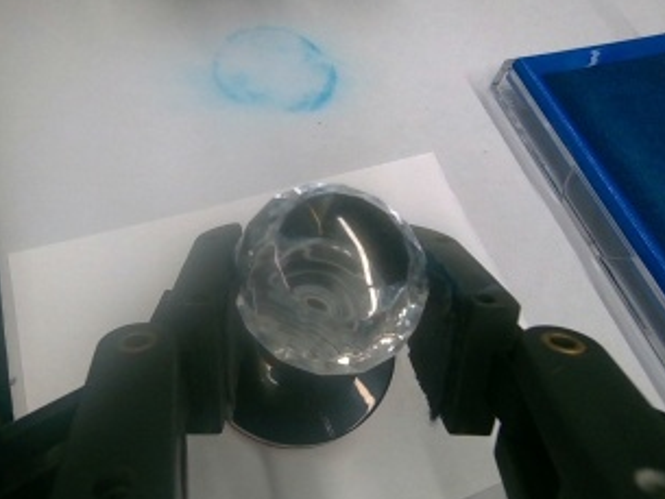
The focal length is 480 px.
From the lens, the surface at (x=537, y=469) is about 2.6 inches away.
In this image, the depth of the surface at (x=594, y=382) is roughly 2.6 inches.
Looking through the camera, the surface at (x=22, y=175) is about 5.7 inches away.
Between the surface at (x=22, y=175) and the surface at (x=594, y=382), the distance is 6.4 inches.
The range from the camera to the surface at (x=493, y=341) is 3.1 inches.
Judging by eye, the surface at (x=546, y=212) is 7.0 inches from the camera.
The distance between the lens and the surface at (x=184, y=120) is 6.6 inches.
Judging by eye, the surface at (x=600, y=323) is 6.4 inches from the camera.
